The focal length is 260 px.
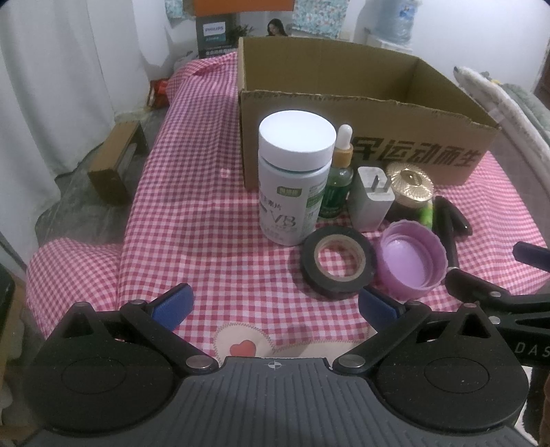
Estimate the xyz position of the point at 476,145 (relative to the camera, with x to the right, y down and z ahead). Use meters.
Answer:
(0.239, -0.097, 0.227)

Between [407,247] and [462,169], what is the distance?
0.498ft

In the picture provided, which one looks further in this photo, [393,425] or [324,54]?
[324,54]

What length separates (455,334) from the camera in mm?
62

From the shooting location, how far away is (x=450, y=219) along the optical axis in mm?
233

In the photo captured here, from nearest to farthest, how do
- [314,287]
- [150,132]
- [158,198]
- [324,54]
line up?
[314,287], [158,198], [324,54], [150,132]

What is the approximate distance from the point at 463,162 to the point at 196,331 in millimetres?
342

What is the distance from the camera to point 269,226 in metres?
0.212

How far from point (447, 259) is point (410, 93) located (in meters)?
0.330

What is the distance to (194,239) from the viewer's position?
22.9cm

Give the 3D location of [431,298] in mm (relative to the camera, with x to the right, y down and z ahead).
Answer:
(141, 66, 197)

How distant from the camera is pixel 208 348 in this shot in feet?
0.525

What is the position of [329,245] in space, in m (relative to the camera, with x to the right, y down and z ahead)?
(0.047, 0.017, 0.224)

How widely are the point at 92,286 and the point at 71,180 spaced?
106.1 centimetres

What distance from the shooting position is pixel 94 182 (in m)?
0.705

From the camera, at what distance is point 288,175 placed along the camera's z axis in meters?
0.160

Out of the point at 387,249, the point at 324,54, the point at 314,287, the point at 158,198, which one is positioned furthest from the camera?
the point at 324,54

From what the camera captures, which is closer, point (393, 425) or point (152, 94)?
point (393, 425)

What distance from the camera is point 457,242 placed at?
0.238 m

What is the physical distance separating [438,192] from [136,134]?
1.001 metres

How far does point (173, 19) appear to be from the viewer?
1183mm

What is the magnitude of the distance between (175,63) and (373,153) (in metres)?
1.673
